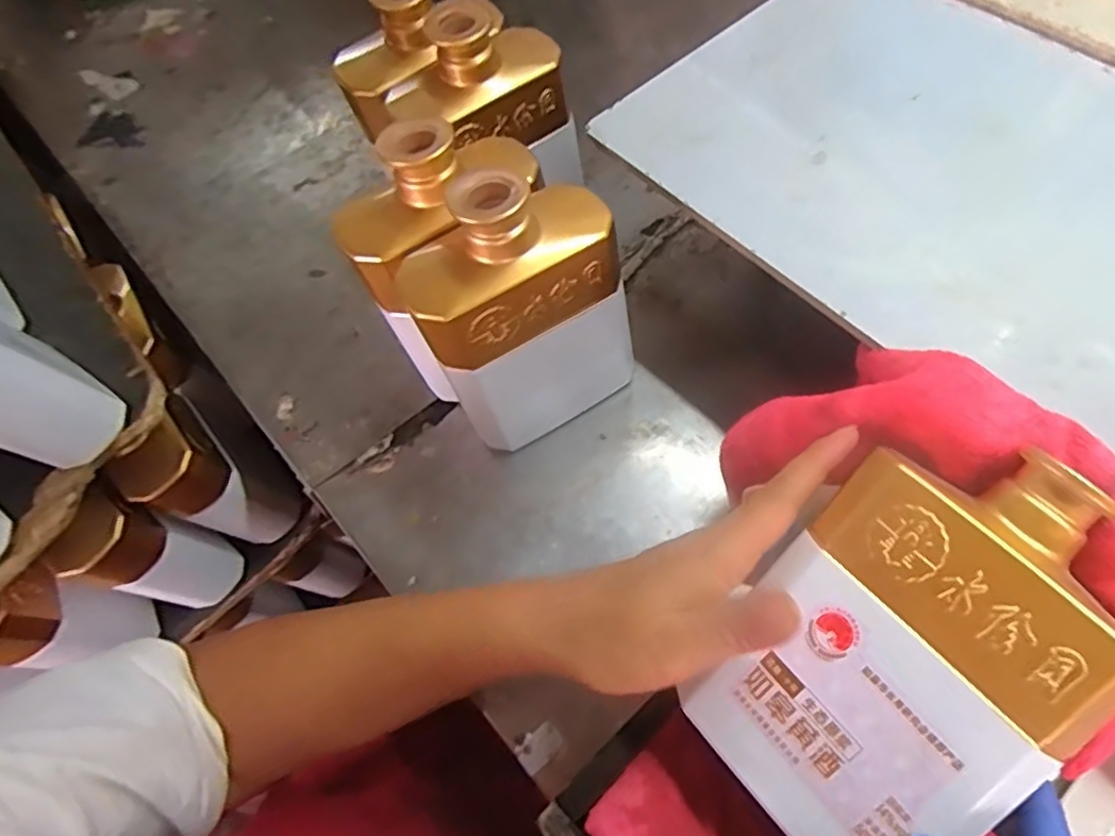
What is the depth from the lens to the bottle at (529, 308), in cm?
36.3
